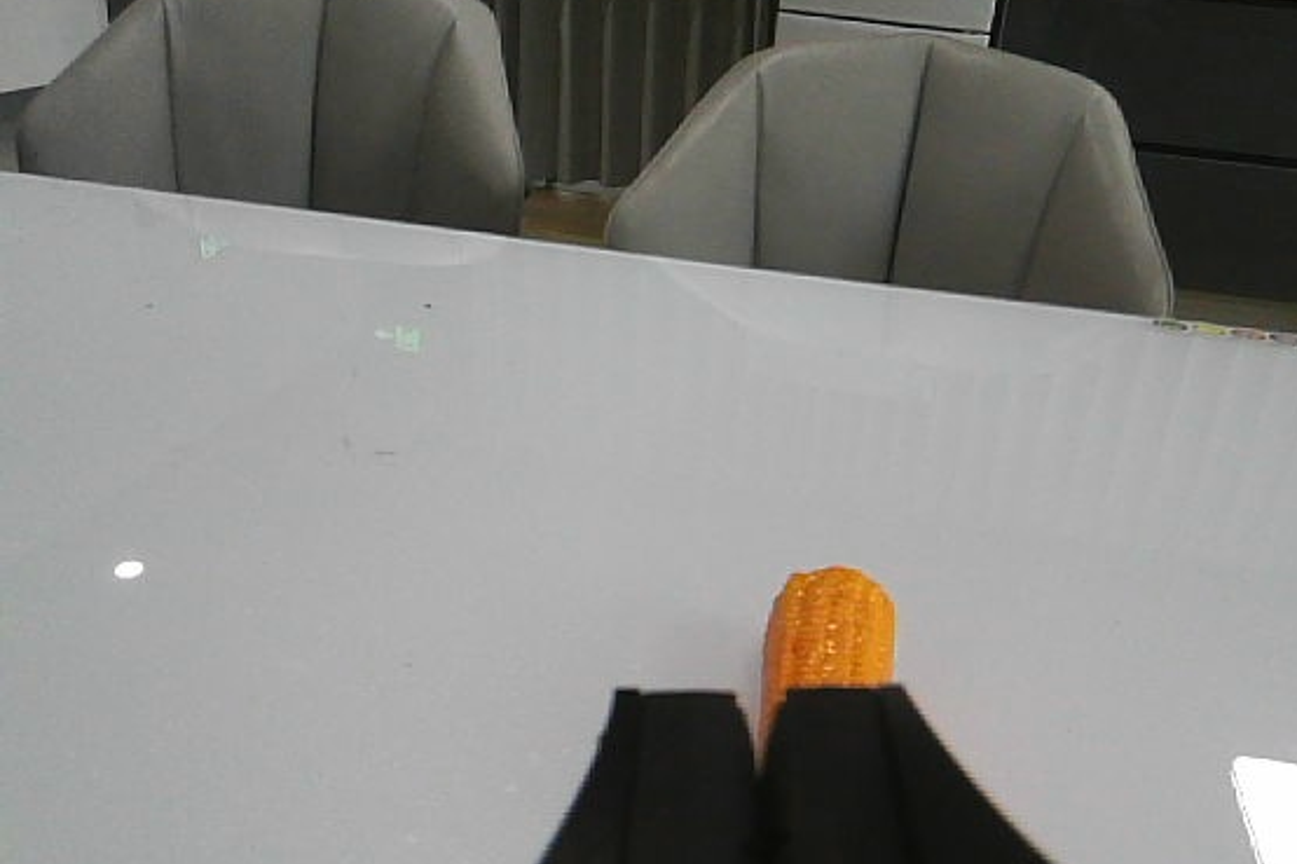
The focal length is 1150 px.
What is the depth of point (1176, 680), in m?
0.45
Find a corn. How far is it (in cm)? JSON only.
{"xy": [829, 635], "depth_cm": 38.2}
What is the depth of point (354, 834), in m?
0.34
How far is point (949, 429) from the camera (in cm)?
65.2
